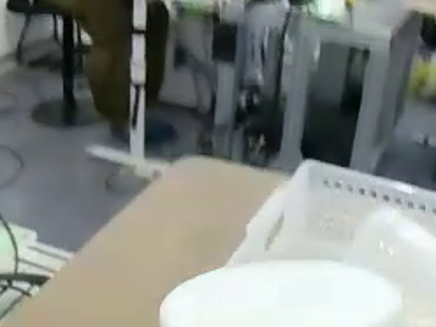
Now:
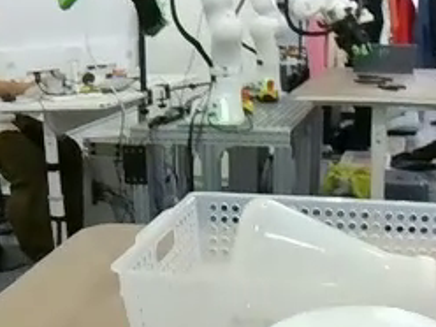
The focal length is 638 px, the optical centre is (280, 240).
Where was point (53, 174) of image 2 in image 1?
[138, 38]
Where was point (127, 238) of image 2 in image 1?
[227, 186]
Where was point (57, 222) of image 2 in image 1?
[136, 88]
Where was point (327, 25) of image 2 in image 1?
out of view
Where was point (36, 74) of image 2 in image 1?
out of view
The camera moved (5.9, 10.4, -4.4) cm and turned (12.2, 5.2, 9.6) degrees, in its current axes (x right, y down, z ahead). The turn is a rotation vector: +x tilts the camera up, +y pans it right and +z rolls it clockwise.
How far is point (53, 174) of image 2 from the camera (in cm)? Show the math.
In image 1: (138, 38)
Lens distortion: too large to triangulate
Depth by eye ≈ 244.3 cm
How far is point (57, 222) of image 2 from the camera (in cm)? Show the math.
In image 1: (136, 88)
Lens distortion: too large to triangulate
Depth by eye ≈ 249.8 cm
